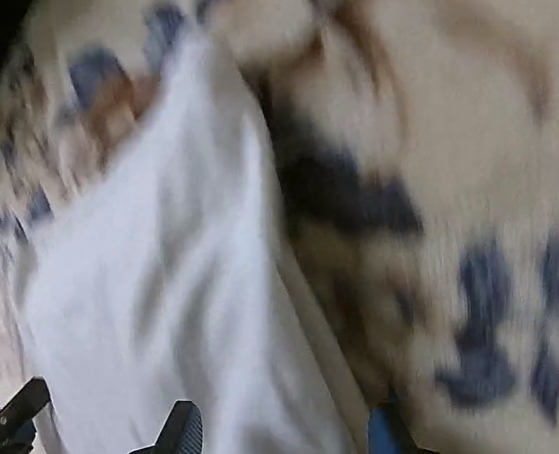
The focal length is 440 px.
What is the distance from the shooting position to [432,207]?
11.2cm

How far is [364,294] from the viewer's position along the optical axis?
0.13 meters

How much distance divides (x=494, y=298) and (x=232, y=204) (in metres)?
0.08

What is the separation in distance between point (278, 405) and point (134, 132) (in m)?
0.13

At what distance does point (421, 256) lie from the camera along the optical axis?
11.6 cm

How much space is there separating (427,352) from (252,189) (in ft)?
0.23

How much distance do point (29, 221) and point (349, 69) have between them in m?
0.25

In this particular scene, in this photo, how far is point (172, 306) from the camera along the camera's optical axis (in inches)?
6.06

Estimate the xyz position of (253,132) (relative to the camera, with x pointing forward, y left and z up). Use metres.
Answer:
(0.133, 0.008, 0.030)

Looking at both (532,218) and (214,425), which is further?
(214,425)

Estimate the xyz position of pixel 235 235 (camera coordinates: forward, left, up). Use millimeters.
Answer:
(137, 14, -3)

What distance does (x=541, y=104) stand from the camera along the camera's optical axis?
0.295 ft

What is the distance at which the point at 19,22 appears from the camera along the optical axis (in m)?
0.27

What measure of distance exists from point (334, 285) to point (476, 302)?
0.150 feet

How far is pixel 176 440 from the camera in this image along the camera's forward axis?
0.10 metres

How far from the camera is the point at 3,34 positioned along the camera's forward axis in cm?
27.5

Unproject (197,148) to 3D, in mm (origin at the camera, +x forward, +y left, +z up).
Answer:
(141, 27, 27)

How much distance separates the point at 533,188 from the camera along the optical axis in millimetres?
95

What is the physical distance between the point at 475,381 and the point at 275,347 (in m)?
0.06

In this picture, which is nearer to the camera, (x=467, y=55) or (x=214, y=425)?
(x=467, y=55)
